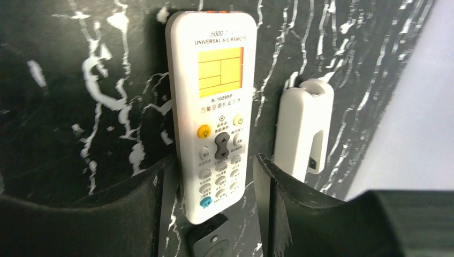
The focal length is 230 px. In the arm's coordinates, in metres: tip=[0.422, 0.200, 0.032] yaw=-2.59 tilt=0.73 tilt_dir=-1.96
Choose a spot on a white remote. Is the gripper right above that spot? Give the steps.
White remote: at (210, 37)
Where the gripper would land: (215, 158)
Error right in the picture ≈ -0.004 m
Error up in the picture ≈ 0.073 m
Picture right, in the arm's axes = (cos(yaw), sin(yaw)) = (cos(-2.59), sin(-2.59)) = (-0.852, -0.524)
Picture up, in the arm's axes = (-sin(yaw), cos(yaw)) = (0.524, -0.852)
Move = error right × picture right + error up × picture up = -0.004 × (-0.852, -0.524) + 0.073 × (0.524, -0.852) = (0.042, -0.060) m
New position = tip + move = (0.422, 0.200) + (0.042, -0.060) = (0.464, 0.140) m
Distance to move = √(0.042² + (-0.060)²) = 0.073 m
Lined up (within 0.02 m)? 0.073 ≥ 0.02, so no
